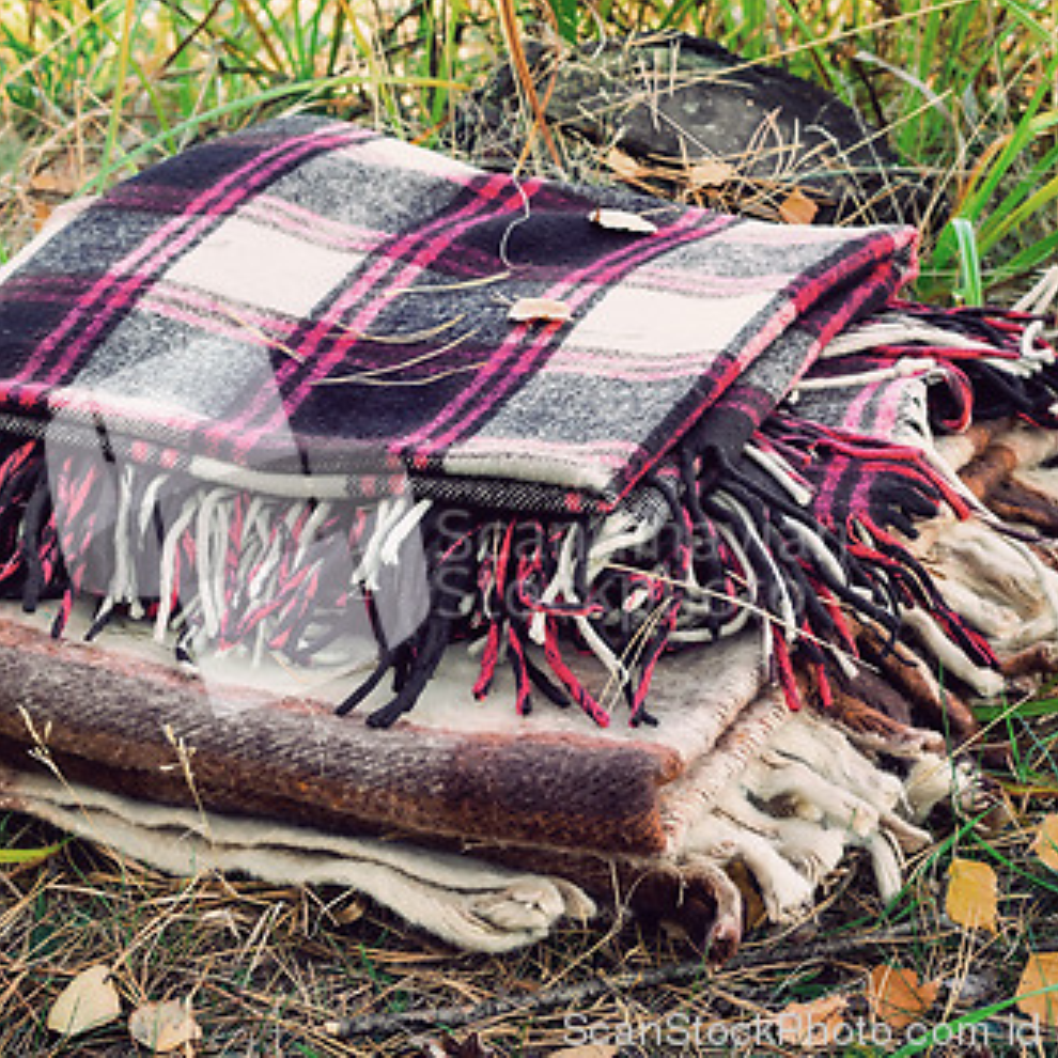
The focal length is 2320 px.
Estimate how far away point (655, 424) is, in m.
0.866
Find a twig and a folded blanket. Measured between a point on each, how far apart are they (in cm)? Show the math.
Twig: pixel (613, 985), depth ≈ 82.9 cm
Folded blanket: pixel (428, 543), depth ≈ 86.5 cm
Offset across the image ≈ 17.2 cm
Depth offset = 86.5 − 82.9 = 3.6 cm
Total distance = √(offset across the image² + depth offset²) = √(17.2² + 3.6²) = 17.6 cm
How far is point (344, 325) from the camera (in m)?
0.972
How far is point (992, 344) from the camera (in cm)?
101.4
